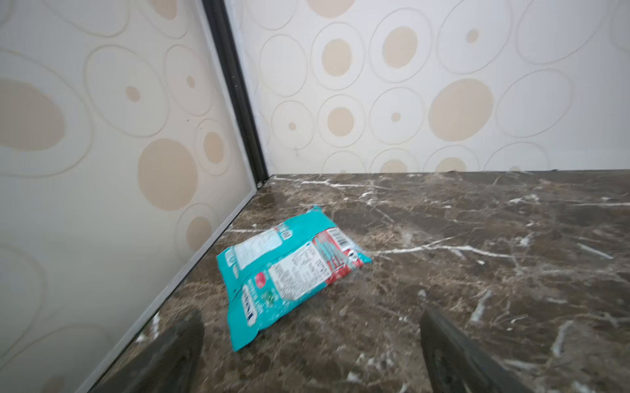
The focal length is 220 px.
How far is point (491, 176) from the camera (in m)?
0.392
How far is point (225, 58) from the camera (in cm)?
44.4
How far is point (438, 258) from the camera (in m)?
0.263
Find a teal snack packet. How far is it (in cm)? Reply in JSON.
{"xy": [289, 261], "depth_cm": 25.8}
